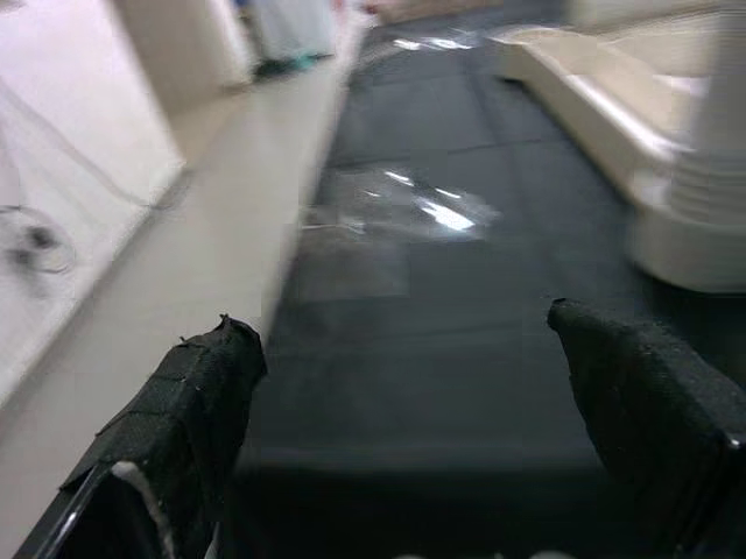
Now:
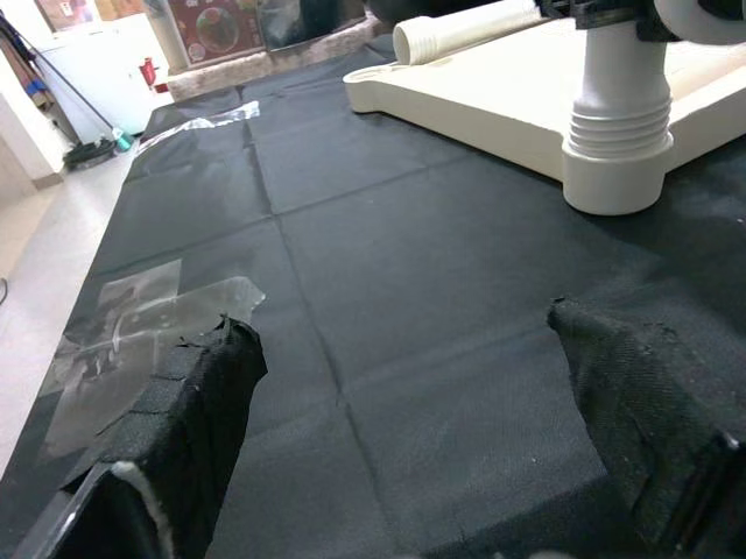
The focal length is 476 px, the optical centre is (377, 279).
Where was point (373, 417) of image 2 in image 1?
hidden
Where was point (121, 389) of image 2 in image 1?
[371, 265]
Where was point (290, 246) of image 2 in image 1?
[524, 174]
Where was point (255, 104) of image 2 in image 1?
[473, 34]
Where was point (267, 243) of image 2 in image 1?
[499, 168]
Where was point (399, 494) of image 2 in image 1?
hidden
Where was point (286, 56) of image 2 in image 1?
out of view
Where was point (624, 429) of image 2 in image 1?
on the gripper
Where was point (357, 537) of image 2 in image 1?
hidden
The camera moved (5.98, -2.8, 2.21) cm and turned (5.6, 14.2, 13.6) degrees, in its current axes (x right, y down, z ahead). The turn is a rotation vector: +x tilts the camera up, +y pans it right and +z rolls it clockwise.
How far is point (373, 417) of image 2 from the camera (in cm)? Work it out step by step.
Match in image 1: hidden, so can't triangulate
Depth: about 18.6 cm
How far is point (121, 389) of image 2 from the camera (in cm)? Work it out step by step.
Match in image 1: (371, 265)
Lens distortion: small
Without the rotation = (371, 265) rotated by (-5.6, -14.2, -13.6) degrees = (253, 328)
Shift in x = 253 - 121 = 132 px
Pixels from centre = 253 - 377 = -124 px
Depth = (focal length * move right - pixels from centre * move ahead) / shift = (476 * 5.98 - (-124) * 2.21) / 132 = (2846.48 - (-274.04)) / 132 = 3120.52 / 132 = 23.6 cm
